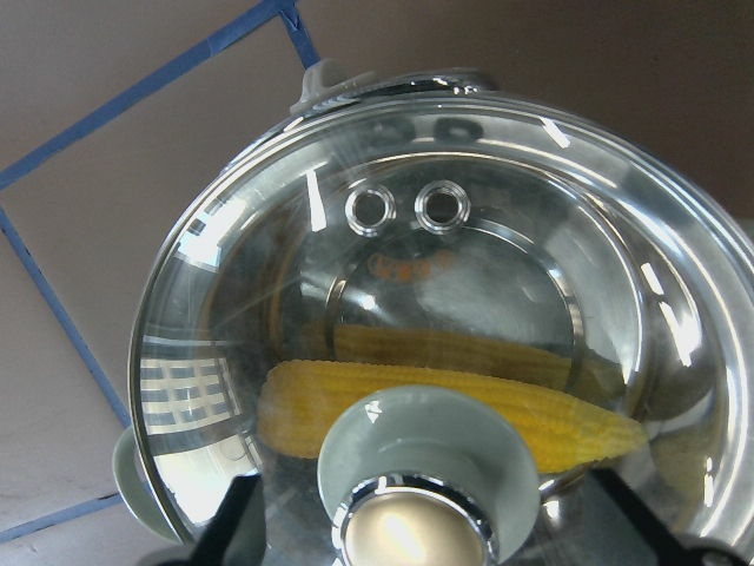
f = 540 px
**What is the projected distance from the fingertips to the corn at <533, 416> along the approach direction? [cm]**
Around 7.9cm to go.

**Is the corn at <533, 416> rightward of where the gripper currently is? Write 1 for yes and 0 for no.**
1

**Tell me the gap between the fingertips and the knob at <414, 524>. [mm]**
Looks like 30mm.

